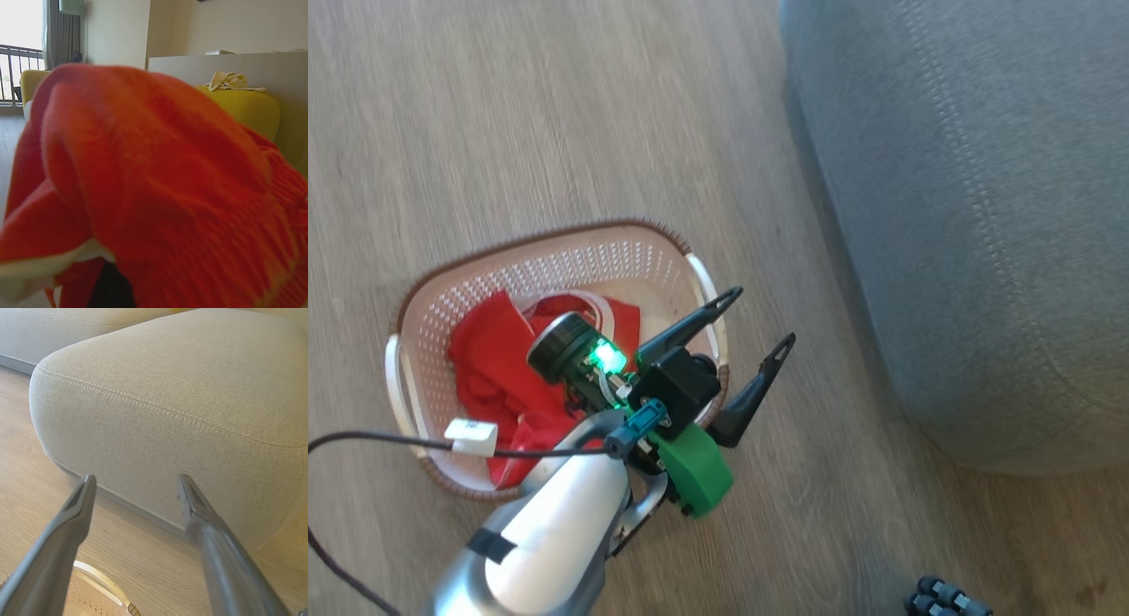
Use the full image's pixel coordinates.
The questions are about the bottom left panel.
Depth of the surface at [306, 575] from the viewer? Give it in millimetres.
499 millimetres
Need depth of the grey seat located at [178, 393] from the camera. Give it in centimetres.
31.7 centimetres
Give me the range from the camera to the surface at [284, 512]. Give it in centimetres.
31.7 centimetres
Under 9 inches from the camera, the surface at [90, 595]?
No
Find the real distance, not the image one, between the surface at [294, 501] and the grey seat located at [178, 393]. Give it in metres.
0.231 metres
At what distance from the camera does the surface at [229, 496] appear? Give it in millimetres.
316 millimetres
